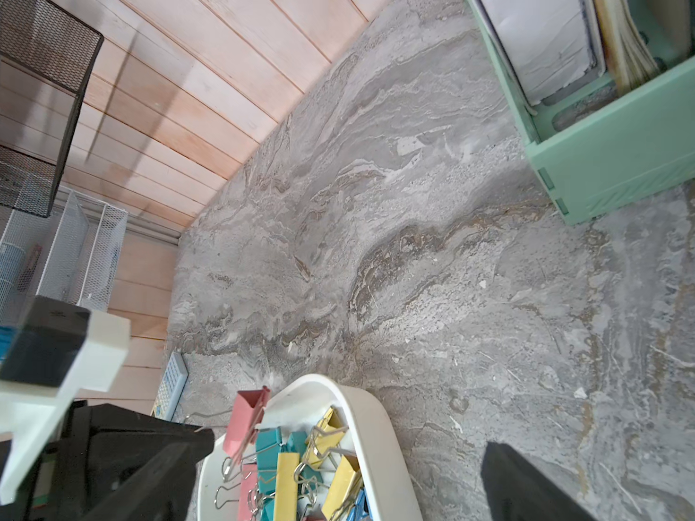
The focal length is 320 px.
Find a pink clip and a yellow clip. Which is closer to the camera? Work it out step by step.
Pink clip: pixel (250, 402), depth ≈ 24.2 cm
Yellow clip: pixel (287, 459), depth ≈ 30.1 cm
Compare the depths: 24.2 < 30.1
Answer: pink clip
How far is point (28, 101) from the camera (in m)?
0.560
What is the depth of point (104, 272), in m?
0.692
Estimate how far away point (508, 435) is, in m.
0.211
